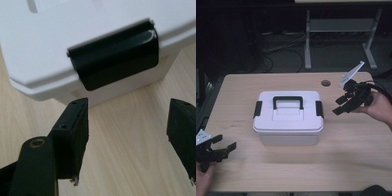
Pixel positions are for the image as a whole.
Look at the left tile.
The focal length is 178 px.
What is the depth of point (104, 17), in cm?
14.2
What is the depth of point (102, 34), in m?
0.138
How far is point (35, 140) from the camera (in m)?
0.067
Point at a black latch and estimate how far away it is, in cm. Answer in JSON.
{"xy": [113, 53], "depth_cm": 13.5}
